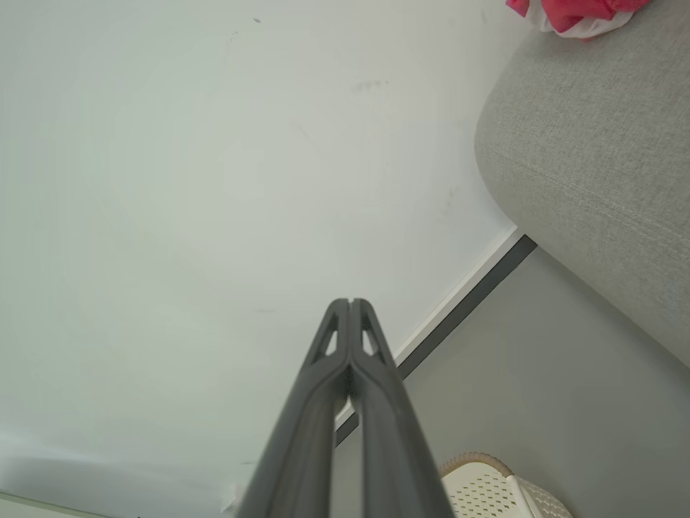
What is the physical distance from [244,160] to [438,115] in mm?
303

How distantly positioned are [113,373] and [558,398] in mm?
836

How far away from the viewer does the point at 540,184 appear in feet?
0.964

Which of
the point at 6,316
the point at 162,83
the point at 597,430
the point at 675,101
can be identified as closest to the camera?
the point at 675,101

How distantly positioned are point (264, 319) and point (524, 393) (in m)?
0.486

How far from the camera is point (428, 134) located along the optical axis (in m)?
0.560

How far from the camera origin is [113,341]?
683 millimetres

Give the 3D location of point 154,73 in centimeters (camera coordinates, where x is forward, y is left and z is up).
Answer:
(48.6, 25.4, 24.8)

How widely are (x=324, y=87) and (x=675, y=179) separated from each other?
44.0cm

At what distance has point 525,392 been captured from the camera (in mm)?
548

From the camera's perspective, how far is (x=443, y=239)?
2.137 feet

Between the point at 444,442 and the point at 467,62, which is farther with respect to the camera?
the point at 444,442

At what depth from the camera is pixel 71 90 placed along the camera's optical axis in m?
0.484

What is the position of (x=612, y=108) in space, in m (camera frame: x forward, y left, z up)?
(0.231, -0.177, 0.100)

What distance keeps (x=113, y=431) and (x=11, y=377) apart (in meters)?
0.242

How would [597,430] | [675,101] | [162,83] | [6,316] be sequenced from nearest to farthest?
[675,101], [597,430], [162,83], [6,316]

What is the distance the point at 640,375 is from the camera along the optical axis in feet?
1.385

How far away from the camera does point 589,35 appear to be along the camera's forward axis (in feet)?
0.842

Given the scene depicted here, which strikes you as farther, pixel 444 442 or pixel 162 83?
pixel 444 442

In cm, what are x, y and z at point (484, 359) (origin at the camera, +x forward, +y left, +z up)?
(64.9, -26.4, -19.0)

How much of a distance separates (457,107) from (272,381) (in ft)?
2.127

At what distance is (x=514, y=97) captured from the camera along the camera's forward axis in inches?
13.60

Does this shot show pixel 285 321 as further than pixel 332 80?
Yes
